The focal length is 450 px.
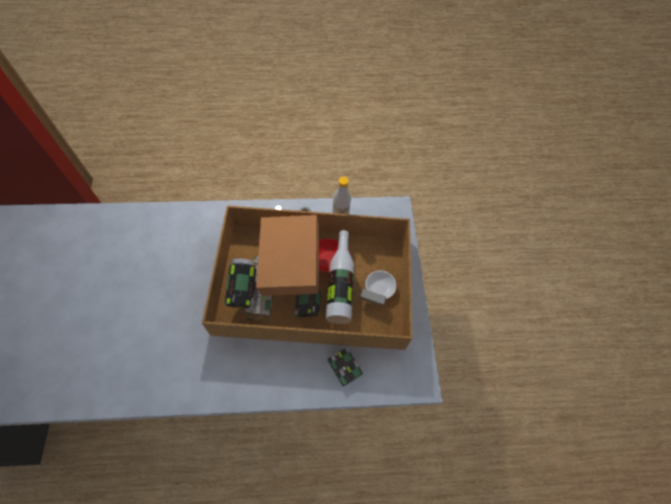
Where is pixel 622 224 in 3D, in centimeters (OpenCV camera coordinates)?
(150.2, -14.3, 236.6)

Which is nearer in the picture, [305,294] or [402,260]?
[305,294]

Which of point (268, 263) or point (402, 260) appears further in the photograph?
point (402, 260)

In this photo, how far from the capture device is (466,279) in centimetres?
218.7

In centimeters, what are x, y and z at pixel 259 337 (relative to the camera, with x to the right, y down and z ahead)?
(-23.0, 26.0, 137.9)

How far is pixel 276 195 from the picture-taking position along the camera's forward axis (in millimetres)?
2367

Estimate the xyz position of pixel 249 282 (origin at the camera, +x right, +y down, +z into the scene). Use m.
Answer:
(-0.250, 0.087, 1.314)

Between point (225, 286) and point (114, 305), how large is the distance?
0.346 metres

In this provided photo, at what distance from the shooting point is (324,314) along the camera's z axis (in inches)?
56.56

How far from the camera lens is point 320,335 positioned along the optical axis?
52.08 inches

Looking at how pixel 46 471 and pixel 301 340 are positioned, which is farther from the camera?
pixel 46 471

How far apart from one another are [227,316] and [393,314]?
0.525 metres

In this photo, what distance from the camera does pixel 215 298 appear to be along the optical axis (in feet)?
4.597

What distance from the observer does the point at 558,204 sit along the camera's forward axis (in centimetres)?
241.0

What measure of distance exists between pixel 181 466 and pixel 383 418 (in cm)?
81.6

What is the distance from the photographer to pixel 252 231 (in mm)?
1565

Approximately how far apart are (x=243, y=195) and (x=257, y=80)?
0.858 metres

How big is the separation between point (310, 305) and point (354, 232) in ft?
1.052

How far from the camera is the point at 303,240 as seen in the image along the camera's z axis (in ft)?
4.485

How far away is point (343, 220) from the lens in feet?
4.924

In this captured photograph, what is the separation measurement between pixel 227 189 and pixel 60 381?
129.2 centimetres
